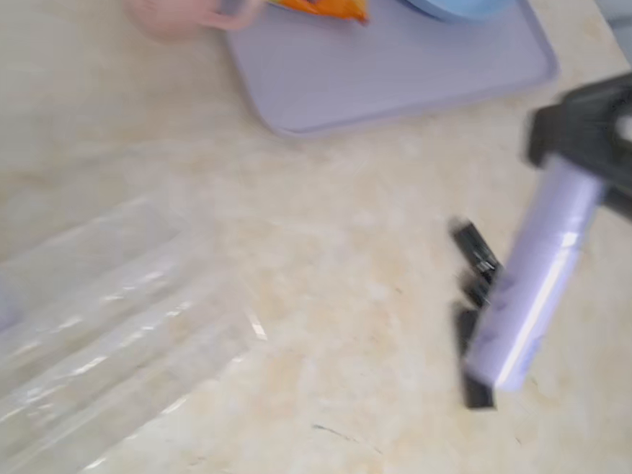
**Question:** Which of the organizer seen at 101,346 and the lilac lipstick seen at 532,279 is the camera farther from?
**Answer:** the organizer

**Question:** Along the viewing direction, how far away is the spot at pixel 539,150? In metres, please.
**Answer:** about 0.11 m

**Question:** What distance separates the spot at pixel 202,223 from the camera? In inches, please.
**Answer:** about 13 in

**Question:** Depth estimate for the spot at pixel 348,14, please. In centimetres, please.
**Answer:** about 43 cm

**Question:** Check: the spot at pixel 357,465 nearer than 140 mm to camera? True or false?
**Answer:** false

